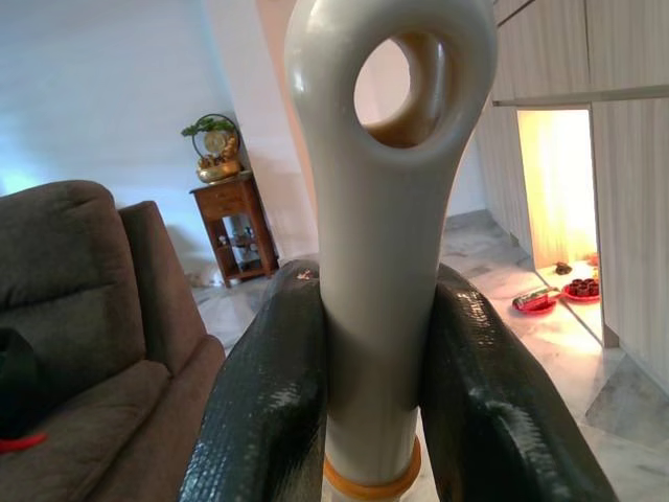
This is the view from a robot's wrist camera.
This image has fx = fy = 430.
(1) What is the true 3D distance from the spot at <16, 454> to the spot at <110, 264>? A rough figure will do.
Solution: approximately 0.36 m
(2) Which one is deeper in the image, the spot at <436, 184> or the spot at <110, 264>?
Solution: the spot at <110, 264>
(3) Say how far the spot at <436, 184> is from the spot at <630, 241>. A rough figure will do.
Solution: approximately 1.22 m
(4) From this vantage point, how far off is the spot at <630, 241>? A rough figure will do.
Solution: approximately 1.05 m
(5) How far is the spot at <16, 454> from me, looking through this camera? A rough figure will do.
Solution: approximately 0.74 m
